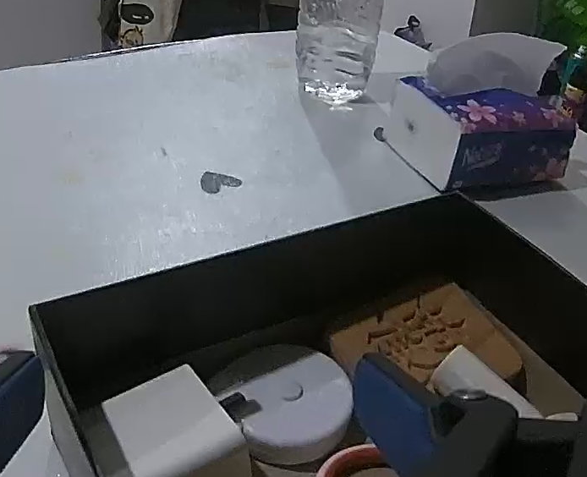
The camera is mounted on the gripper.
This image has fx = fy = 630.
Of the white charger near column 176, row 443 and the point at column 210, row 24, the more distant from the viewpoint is the point at column 210, row 24.
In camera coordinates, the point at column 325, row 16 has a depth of 0.488 m.
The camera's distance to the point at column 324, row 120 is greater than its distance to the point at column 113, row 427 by 0.297 m.
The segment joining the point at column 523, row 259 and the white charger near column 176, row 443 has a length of 0.160 m.
